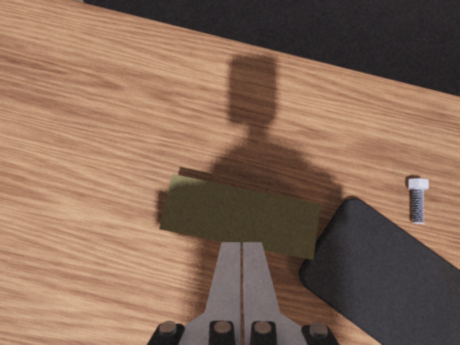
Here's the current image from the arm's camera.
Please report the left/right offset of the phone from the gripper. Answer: 10.3 cm to the right.
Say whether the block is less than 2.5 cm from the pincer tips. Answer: No.
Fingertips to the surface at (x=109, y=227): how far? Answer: 11.6 cm.
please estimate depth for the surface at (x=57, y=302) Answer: 19.7 cm.
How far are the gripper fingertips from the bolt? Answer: 15.8 cm.
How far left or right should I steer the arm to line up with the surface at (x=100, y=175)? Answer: 10.6 cm to the left.
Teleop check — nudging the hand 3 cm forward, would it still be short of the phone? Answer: Yes.
